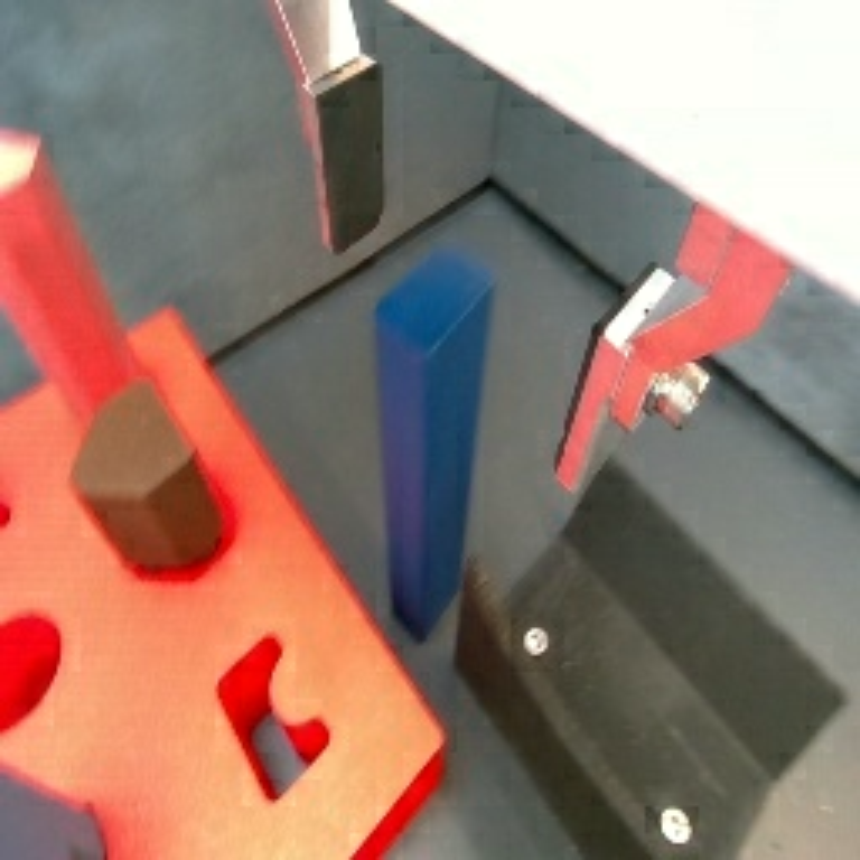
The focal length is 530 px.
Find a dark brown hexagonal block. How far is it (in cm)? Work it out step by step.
Position in the image: (136, 471)
Opposite edges: (94, 518), (193, 455)
Span in the image = √((193 - 94)² + (518 - 455)²) = 117 px
Physical span ≈ 3.9 cm
Depth = focal length · physical span / span in the image = 530 · 3.9 / 117 = 17.7 cm
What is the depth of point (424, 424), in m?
0.156
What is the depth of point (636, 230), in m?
0.369
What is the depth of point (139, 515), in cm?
18.5
